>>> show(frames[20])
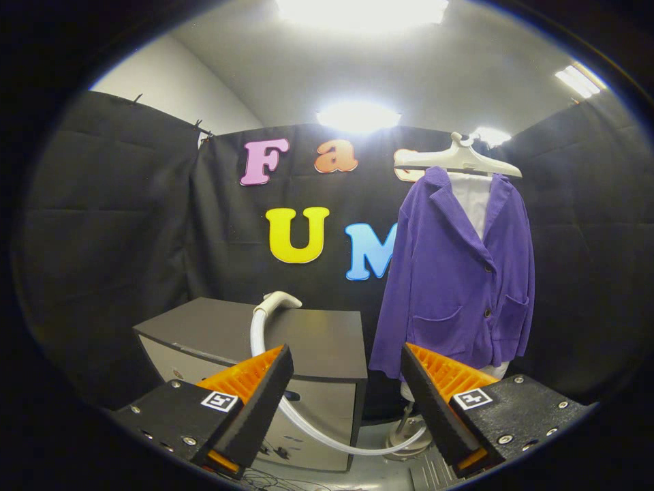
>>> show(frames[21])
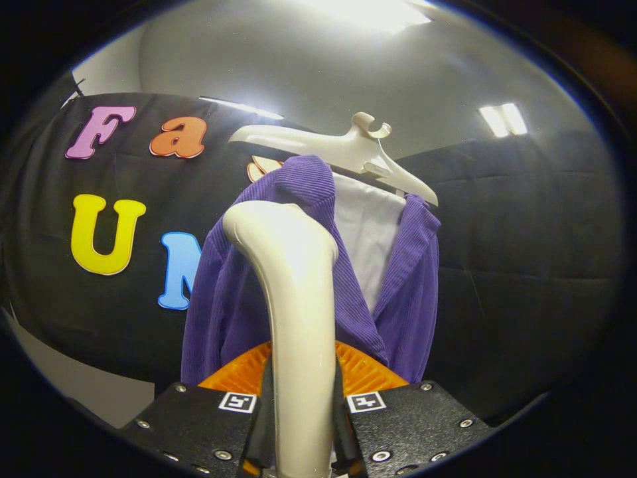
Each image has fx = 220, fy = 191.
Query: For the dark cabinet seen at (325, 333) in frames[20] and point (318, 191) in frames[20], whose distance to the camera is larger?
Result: Point (318, 191) in frames[20] is further away.
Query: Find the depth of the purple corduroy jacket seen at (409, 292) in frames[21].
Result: The depth is 27.7 cm.
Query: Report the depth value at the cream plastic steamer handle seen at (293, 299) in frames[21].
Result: 10.8 cm.
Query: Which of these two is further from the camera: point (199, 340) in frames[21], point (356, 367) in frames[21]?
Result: Point (199, 340) in frames[21] is further away.
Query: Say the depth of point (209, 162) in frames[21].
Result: Depth: 69.6 cm.
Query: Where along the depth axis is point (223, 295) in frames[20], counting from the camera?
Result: I'd say 105.4 cm.
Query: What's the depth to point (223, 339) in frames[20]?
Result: The camera is 39.2 cm from point (223, 339) in frames[20].
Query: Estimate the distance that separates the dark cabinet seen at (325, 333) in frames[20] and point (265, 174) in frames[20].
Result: Looks like 98.1 cm.
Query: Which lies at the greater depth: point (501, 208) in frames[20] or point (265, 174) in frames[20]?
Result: Point (265, 174) in frames[20] is farther.
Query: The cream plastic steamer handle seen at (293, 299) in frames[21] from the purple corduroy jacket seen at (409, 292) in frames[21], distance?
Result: I'd say 22.5 cm.
